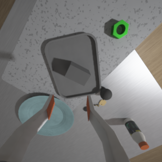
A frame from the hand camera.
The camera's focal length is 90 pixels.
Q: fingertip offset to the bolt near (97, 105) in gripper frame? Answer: right: 9.0 centimeters, down: 16.7 centimeters, forward: 16.5 centimeters
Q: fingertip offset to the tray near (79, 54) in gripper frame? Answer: right: 1.5 centimeters, up: 3.4 centimeters, forward: 17.9 centimeters
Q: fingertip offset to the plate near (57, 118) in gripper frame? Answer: left: 8.2 centimeters, down: 24.1 centimeters, forward: 15.8 centimeters
